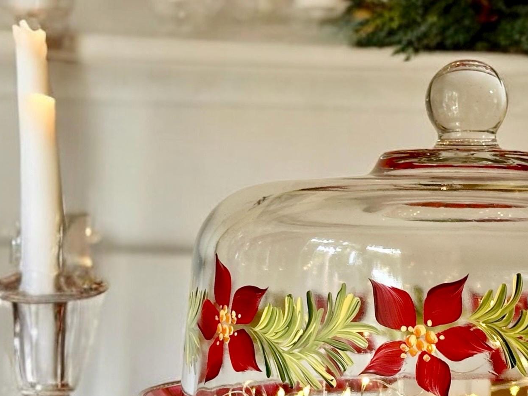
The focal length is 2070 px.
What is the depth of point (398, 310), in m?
0.952
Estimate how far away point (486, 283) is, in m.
0.956
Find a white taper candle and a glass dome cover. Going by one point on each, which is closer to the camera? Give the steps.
White taper candle: at (38, 163), depth ≈ 111.1 cm
Glass dome cover: at (461, 286), depth ≈ 95.1 cm
Comparison: 95.1 < 111.1
Closer: glass dome cover
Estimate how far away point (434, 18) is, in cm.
148.7
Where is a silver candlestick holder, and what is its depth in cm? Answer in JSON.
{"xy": [47, 387], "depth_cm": 112.0}
